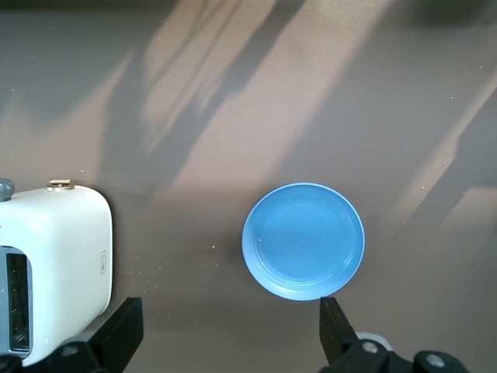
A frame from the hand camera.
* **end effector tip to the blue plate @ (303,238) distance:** 36 centimetres.
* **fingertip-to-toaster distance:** 32 centimetres.
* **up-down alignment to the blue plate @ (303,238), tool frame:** Down by 5 centimetres.
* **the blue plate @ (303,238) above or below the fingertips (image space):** Above.
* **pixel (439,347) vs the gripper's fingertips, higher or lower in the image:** Lower.
